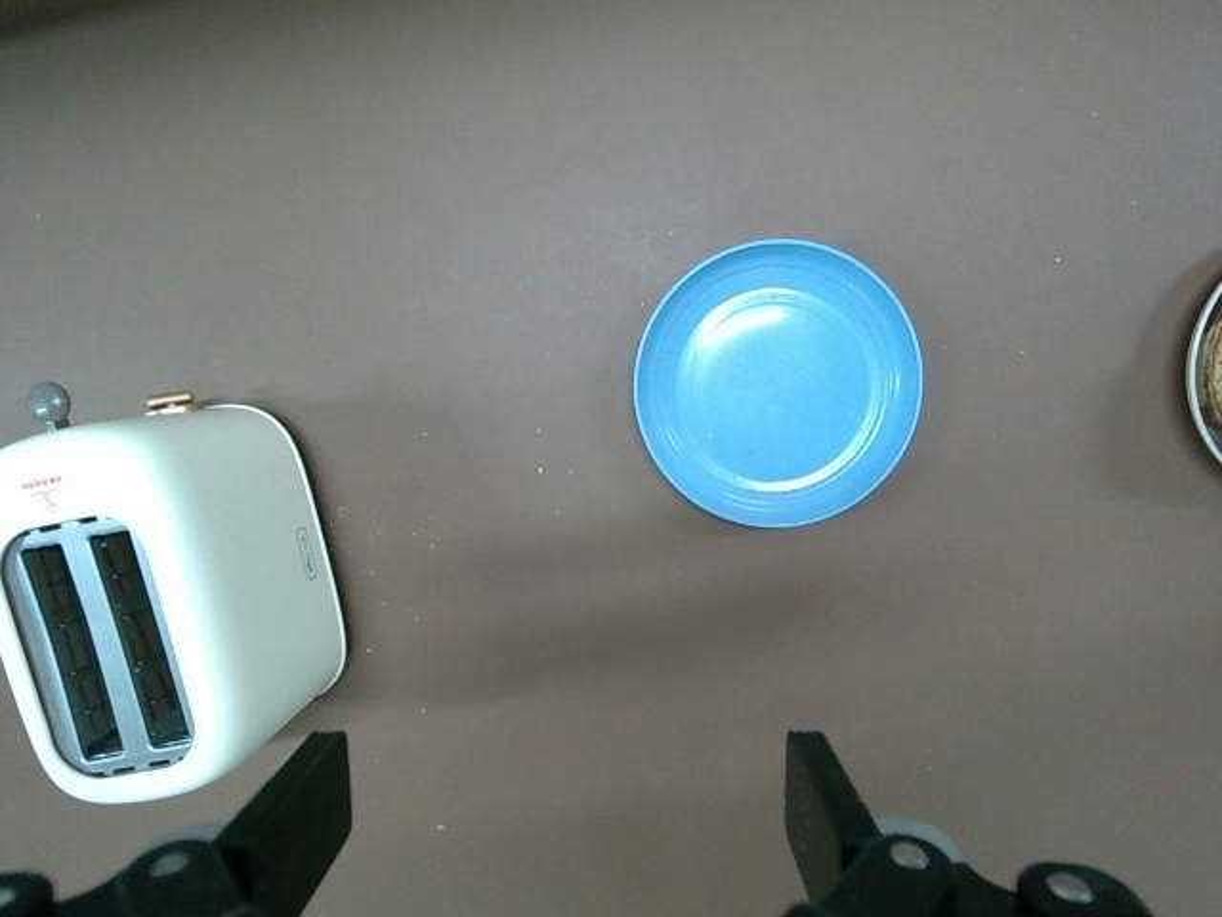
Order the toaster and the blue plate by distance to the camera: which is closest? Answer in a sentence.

Of the toaster and the blue plate, the one in front from the camera's view is the toaster.

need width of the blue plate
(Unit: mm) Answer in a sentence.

The width across the blue plate works out to 198 millimeters.

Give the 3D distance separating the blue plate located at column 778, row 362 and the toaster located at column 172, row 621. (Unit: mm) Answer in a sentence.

The estimated distance from the toaster located at column 172, row 621 to the blue plate located at column 778, row 362 is 412 millimeters.

